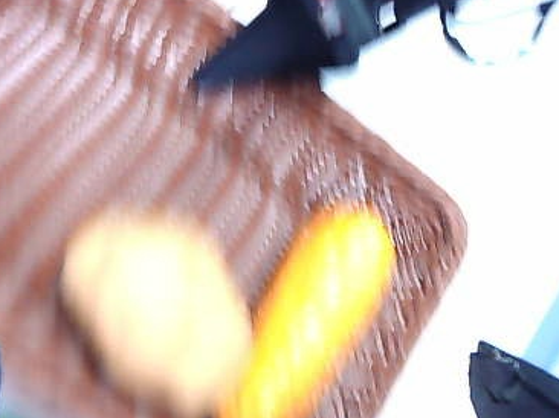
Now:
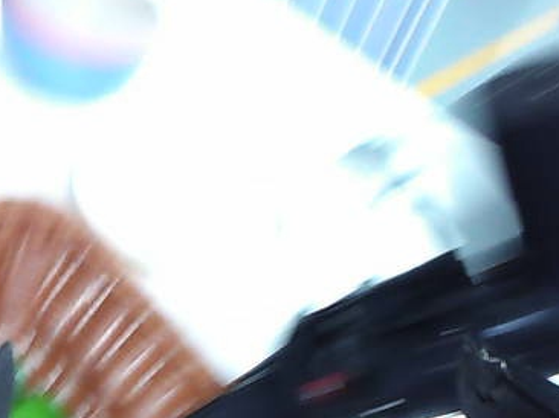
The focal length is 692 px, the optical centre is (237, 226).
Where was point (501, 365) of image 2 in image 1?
on the gripper
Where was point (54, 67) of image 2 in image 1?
out of view
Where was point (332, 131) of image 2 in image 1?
out of view
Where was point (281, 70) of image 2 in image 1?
out of view
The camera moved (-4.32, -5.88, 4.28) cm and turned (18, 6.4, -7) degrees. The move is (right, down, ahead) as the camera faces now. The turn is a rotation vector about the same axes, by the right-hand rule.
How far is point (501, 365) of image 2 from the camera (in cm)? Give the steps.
In image 1: it moves with the camera, so can't triangulate
Estimated depth ≈ 10.3 cm
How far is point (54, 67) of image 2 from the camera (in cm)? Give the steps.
In image 1: out of view, so can't triangulate
Estimated depth ≈ 62.8 cm
